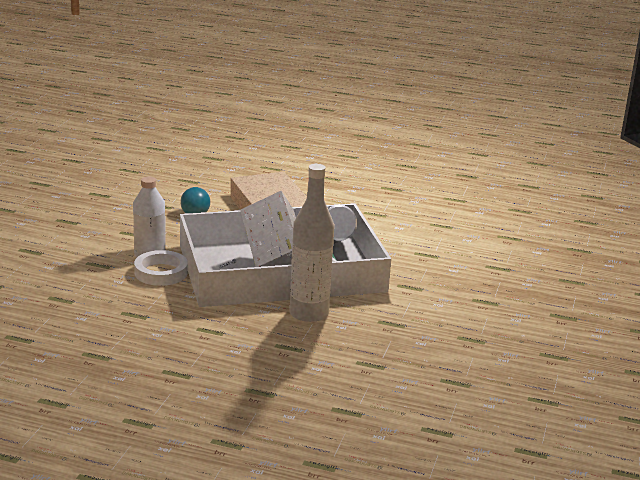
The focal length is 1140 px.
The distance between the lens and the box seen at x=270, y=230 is 2.3 m.
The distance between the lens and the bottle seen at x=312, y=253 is 2.1 m.
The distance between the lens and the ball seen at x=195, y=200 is 2.5 m.
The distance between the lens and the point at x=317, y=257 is 2.1 m.
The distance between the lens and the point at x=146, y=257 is 2.3 m.
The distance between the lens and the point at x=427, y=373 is 2.0 m.
